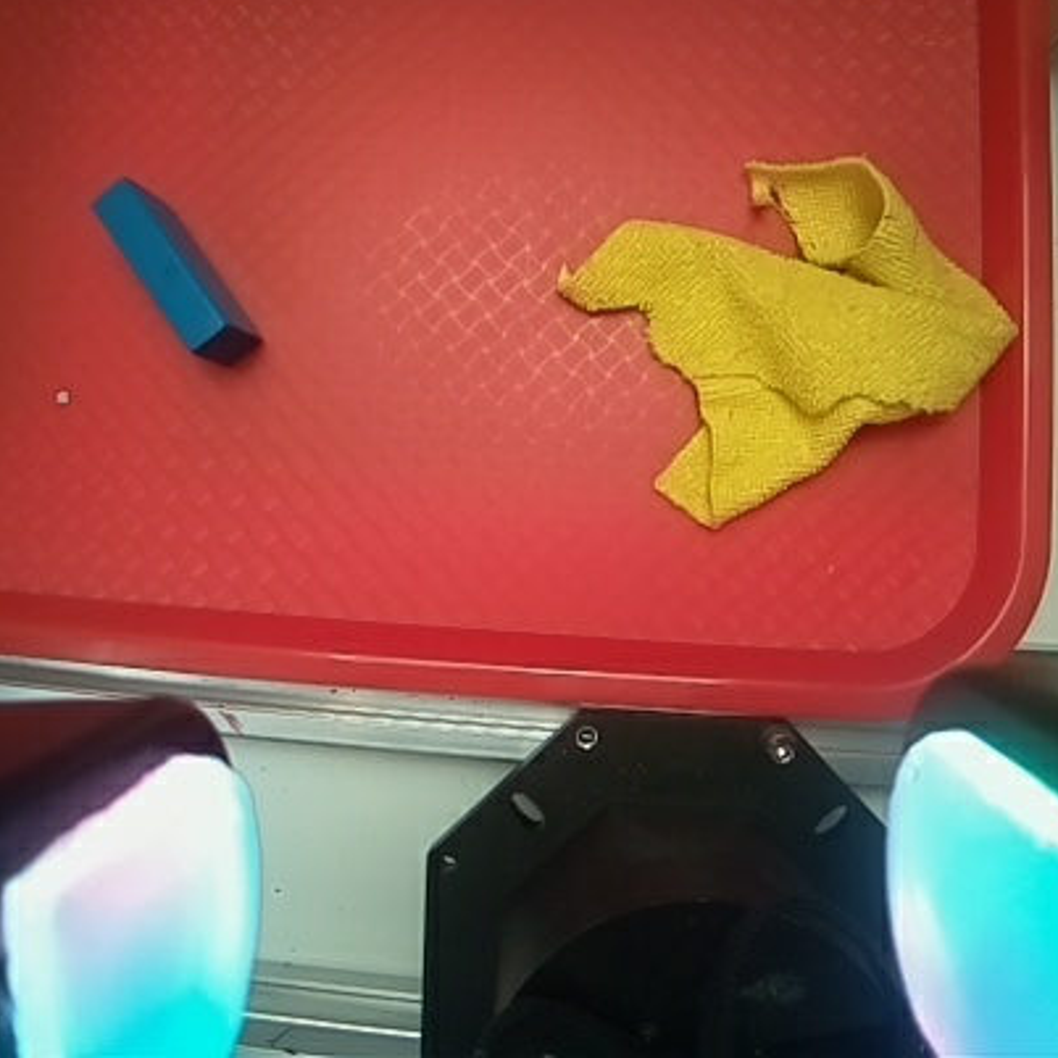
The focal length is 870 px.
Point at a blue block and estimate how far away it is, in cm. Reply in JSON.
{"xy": [177, 272], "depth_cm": 26.2}
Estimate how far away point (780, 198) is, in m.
0.283
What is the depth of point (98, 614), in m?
0.277
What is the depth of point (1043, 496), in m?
0.263
